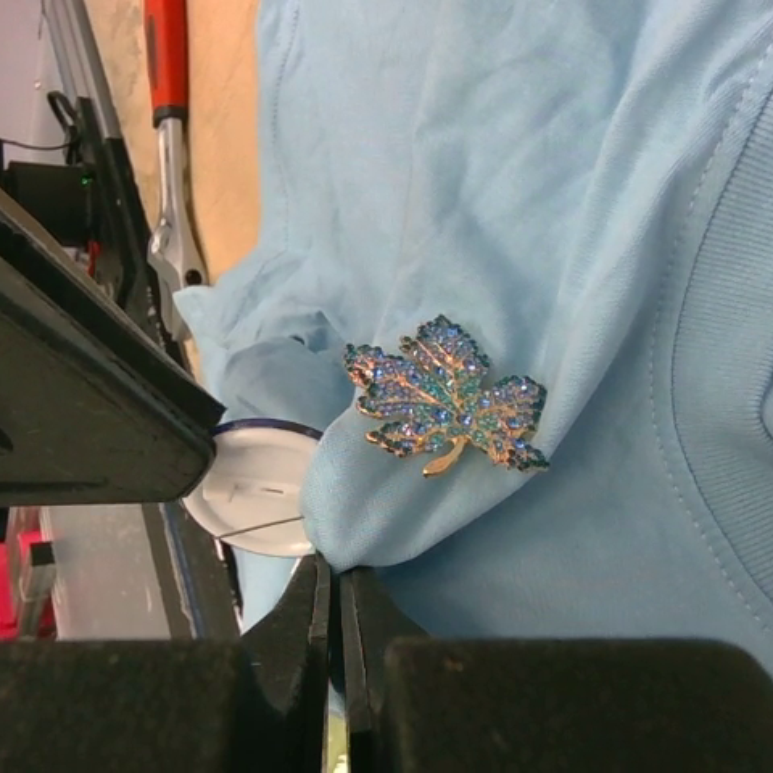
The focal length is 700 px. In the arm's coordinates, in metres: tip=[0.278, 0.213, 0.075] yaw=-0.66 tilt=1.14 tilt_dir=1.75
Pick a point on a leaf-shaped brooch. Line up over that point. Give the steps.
Leaf-shaped brooch: at (446, 411)
Where the gripper would land: (459, 542)
Gap right in the picture ≈ 0.018 m
Gap up in the picture ≈ 0.034 m
Picture right, in the arm's axes = (cos(yaw), sin(yaw)) = (cos(-0.66), sin(-0.66)) = (0.790, -0.613)
Picture up, in the arm's axes = (-sin(yaw), cos(yaw)) = (0.613, 0.790)
Move = gap right × picture right + gap up × picture up = 0.018 × (0.790, -0.613) + 0.034 × (0.613, 0.790) = (0.035, 0.016) m
Target = tip + move = (0.278, 0.213) + (0.035, 0.016) = (0.313, 0.229) m
Distance to move = √(0.035² + 0.016²) = 0.038 m
Lined up before moving (within 0.02 m)? 0.038 ≥ 0.02, so no
